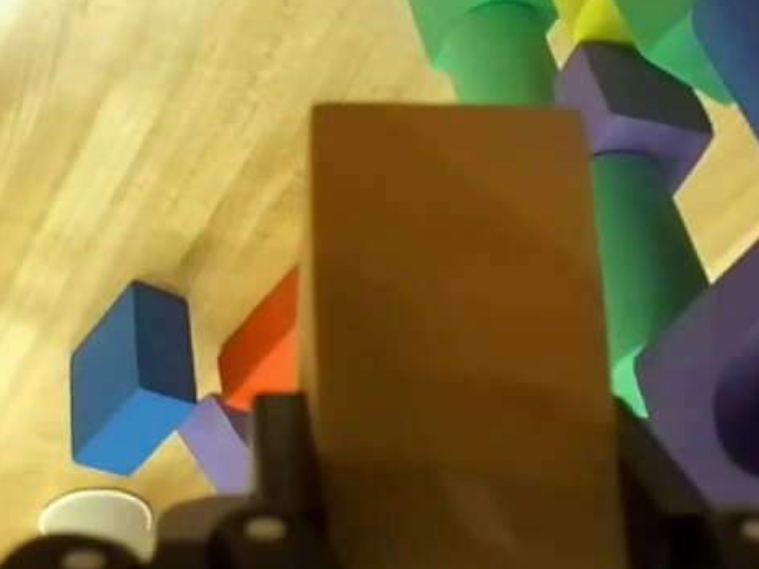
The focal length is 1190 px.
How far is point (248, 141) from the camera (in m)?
0.589
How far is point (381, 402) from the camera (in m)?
0.150
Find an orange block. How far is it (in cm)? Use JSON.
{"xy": [450, 295], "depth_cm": 15.5}
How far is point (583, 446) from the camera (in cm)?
14.8
